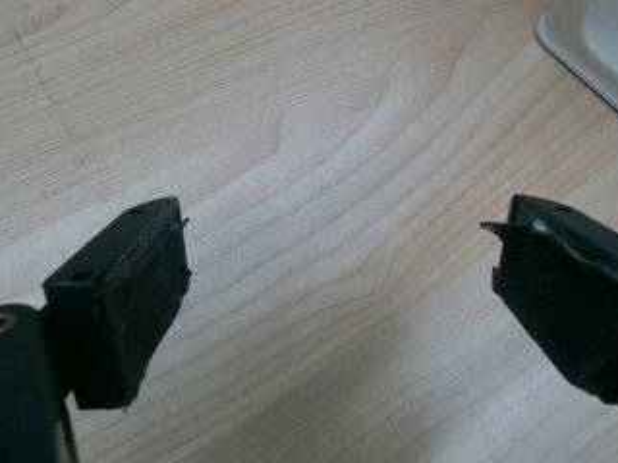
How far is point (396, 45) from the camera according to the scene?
0.183m

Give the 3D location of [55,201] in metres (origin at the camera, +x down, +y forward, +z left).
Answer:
(-0.010, 0.142, 0.086)

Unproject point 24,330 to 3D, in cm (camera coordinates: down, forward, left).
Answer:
(1.6, 6.7, 4.5)

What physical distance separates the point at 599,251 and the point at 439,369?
71 millimetres

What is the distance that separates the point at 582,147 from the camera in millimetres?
167

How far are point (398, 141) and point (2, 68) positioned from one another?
6.14 inches

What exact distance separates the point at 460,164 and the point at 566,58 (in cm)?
7.9

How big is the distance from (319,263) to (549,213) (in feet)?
0.246

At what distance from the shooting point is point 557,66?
18.5cm

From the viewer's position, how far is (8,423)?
5.2cm

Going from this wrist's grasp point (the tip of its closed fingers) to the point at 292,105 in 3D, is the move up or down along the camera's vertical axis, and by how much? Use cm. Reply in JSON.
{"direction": "up", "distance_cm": 4.5}

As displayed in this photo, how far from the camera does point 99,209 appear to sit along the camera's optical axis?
14.2cm

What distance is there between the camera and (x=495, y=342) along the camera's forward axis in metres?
0.133

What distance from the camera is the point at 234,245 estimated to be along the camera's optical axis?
0.461ft

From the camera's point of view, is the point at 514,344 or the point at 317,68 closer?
the point at 514,344

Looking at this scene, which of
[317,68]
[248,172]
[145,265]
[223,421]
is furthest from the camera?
[317,68]

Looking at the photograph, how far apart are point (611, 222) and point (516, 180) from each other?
3.8cm

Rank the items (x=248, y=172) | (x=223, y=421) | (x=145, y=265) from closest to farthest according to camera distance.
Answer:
(x=145, y=265)
(x=223, y=421)
(x=248, y=172)

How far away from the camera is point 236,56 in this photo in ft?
0.569

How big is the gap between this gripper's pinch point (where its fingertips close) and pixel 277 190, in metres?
0.047

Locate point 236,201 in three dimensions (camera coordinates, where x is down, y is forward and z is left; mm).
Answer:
(-10, 147, 25)

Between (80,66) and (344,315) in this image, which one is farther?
(80,66)

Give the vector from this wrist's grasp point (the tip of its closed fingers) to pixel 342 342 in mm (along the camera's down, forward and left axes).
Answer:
(39, 23, -4)

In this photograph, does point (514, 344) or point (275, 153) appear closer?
point (514, 344)

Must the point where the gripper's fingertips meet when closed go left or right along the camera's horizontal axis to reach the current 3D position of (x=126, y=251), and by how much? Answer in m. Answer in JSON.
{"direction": "left", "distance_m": 0.041}

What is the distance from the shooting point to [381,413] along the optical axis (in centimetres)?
12.3

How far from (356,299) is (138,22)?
0.147 m
